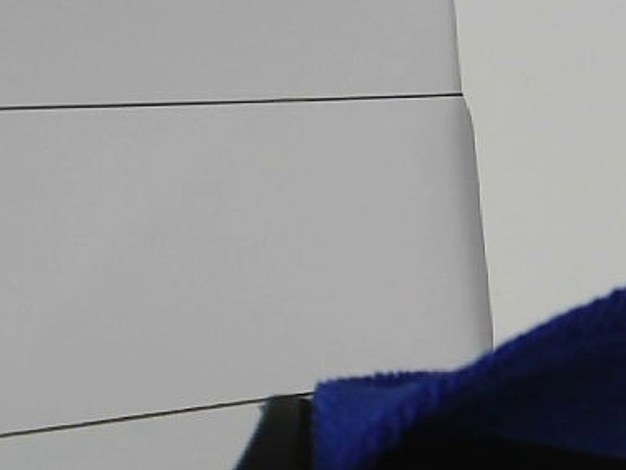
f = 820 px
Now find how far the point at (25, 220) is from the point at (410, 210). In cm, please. roughly 48.6 cm
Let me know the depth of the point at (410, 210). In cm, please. roughly 109.4 cm
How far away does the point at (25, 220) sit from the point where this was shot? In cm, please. roughly 96.7 cm
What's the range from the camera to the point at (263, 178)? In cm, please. roughly 104.4 cm
